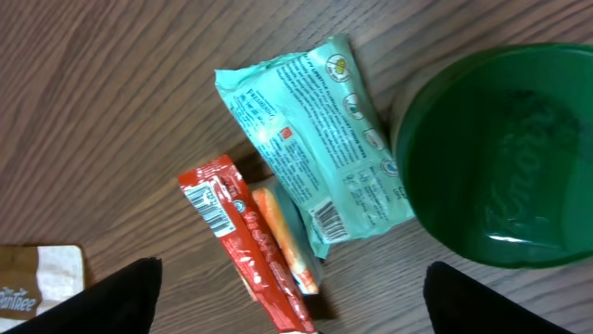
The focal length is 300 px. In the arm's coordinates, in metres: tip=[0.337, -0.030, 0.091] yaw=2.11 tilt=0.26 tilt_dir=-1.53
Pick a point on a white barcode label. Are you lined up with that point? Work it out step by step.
White barcode label: at (200, 195)
Spot straight below the gripper: (325, 188)
Offset right in the picture ≈ -0.068 m
Offset up in the picture ≈ -0.005 m
Picture right, in the arm's axes = (cos(yaw), sin(yaw)) = (cos(2.11), sin(2.11)) = (-0.513, 0.858)
Picture up, in the arm's axes = (-sin(yaw), cos(yaw)) = (-0.858, -0.513)
Move = offset right × picture right + offset up × picture up = -0.068 × (-0.513, 0.858) + (-0.005) × (-0.858, -0.513) = (0.039, -0.056) m
New position = tip + move = (0.337, -0.030) + (0.039, -0.056) = (0.376, -0.086) m
Distance to move = √(0.039² + (-0.056)²) = 0.068 m
Lined up (within 0.02 m)? 0.068 ≥ 0.02, so no
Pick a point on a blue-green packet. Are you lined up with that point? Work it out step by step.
Blue-green packet: at (295, 97)
Spot straight below the gripper: (325, 188)
Offset right in the picture ≈ -0.016 m
Offset up in the picture ≈ 0.049 m
Picture right, in the arm's axes = (cos(yaw), sin(yaw)) = (cos(2.11), sin(2.11)) = (-0.513, 0.858)
Picture up, in the arm's axes = (-sin(yaw), cos(yaw)) = (-0.858, -0.513)
Move = offset right × picture right + offset up × picture up = -0.016 × (-0.513, 0.858) + 0.049 × (-0.858, -0.513) = (-0.034, -0.039) m
New position = tip + move = (0.337, -0.030) + (-0.034, -0.039) = (0.303, -0.069) m
Distance to move = √((-0.034)² + (-0.039)²) = 0.052 m
Lined up (within 0.02 m)? 0.052 ≥ 0.02, so no
